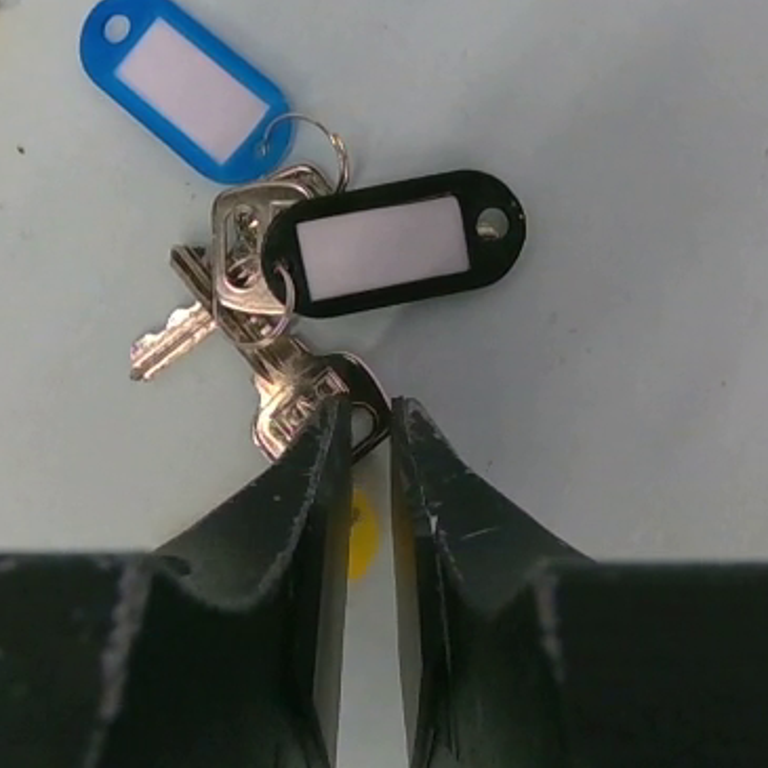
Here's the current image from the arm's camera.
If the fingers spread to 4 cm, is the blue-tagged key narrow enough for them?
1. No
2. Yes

2. Yes

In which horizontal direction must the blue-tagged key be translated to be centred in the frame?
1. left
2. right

2. right

